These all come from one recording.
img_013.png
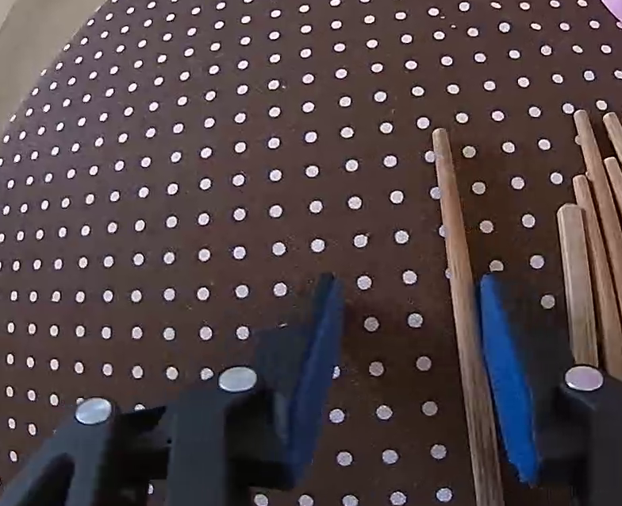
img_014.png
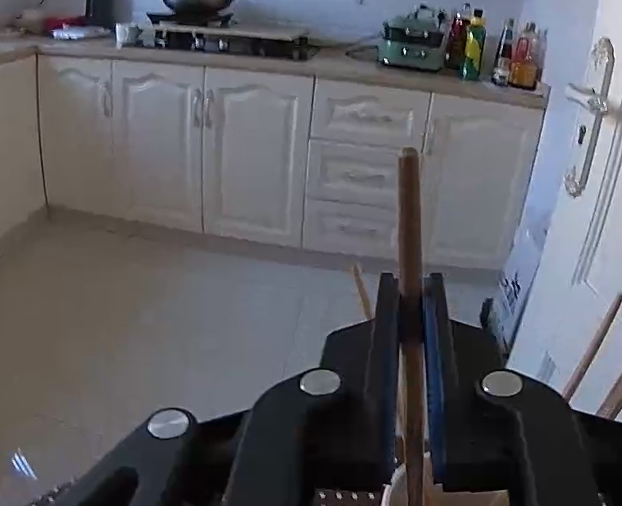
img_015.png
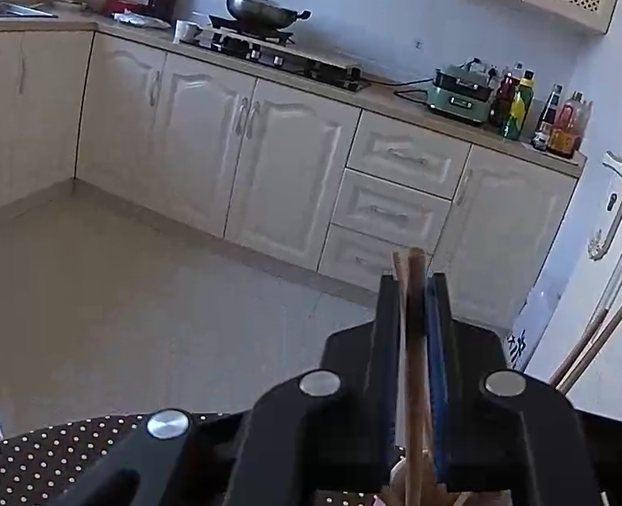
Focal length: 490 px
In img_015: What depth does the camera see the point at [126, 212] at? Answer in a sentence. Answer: The distance between the lens and the point at [126, 212] is 201.2 cm.
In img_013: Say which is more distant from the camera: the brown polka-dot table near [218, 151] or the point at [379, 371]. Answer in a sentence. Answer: Comparing the brown polka-dot table near [218, 151] with the point at [379, 371], the object at greater depth is the brown polka-dot table near [218, 151].
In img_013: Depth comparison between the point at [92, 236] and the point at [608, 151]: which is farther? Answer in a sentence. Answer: Of the point at [92, 236] and the point at [608, 151], the one farther from the camera is the point at [92, 236].
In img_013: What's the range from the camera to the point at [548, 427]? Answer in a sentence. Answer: The estimated depth of the point at [548, 427] from the camera is 6.8 cm.
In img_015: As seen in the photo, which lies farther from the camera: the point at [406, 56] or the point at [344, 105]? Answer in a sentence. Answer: In terms of distance to the camera, between the point at [406, 56] and the point at [344, 105] the larger belongs to the point at [406, 56].
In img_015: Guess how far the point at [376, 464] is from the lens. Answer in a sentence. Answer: The estimated depth of the point at [376, 464] from the camera is 7.2 cm.
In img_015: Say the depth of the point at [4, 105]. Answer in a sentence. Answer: The depth at the point at [4, 105] is 143.9 cm.
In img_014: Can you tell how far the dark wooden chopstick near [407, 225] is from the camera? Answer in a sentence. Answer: The distance from the camera to the dark wooden chopstick near [407, 225] is 13.1 cm.
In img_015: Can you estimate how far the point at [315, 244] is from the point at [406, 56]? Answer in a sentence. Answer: The straight-line distance between the point at [406, 56] and the point at [315, 244] is 89.4 cm.
